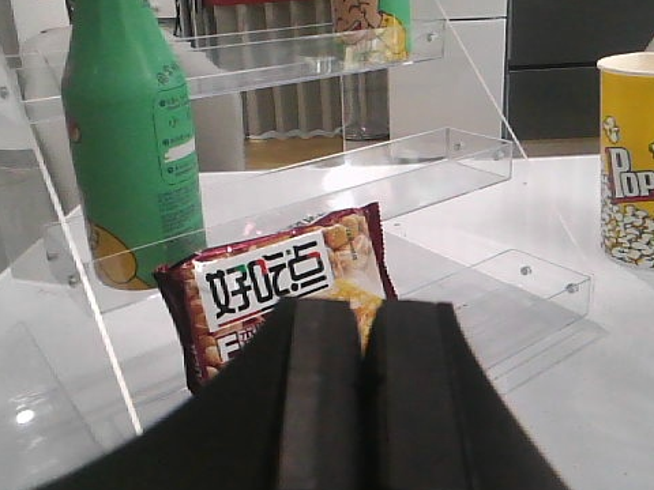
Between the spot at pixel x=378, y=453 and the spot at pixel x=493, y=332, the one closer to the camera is the spot at pixel x=378, y=453.
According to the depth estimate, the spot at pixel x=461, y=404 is 8.5 cm from the camera.
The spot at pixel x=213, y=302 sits 35.6 cm from the camera.
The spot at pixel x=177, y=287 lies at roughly 35.3 cm from the camera.
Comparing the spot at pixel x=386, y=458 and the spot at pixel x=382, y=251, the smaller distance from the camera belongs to the spot at pixel x=386, y=458.
